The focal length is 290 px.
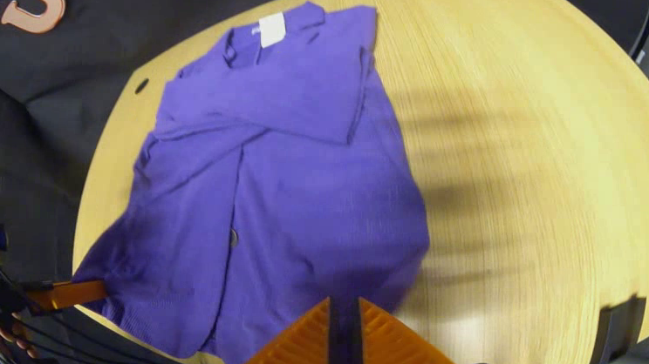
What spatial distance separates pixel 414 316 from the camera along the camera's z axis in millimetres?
196

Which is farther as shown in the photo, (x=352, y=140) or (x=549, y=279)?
(x=352, y=140)

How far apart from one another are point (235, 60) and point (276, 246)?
14.20 inches

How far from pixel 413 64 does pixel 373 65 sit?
0.05m

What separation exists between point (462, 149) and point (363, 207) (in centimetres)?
11.2

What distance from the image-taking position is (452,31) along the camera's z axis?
0.30 m

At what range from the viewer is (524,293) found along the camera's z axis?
0.17 metres

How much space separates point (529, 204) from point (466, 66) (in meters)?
0.19

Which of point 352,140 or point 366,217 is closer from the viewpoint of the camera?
point 366,217

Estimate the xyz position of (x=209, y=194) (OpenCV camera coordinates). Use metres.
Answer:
(-0.129, 0.015, 0.296)

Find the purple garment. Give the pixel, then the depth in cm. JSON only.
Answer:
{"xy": [281, 174], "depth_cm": 27.8}

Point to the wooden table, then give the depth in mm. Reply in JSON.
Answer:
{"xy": [561, 158], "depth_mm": 196}

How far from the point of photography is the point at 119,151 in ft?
1.54

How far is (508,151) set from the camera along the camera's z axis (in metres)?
0.22

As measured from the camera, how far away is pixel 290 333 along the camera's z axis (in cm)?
10.6

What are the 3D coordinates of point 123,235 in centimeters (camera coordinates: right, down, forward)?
(-28.9, 8.3, 32.0)

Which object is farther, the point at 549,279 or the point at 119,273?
the point at 119,273

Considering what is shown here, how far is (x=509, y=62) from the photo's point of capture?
253 millimetres

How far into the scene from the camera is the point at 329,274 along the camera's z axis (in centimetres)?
22.6
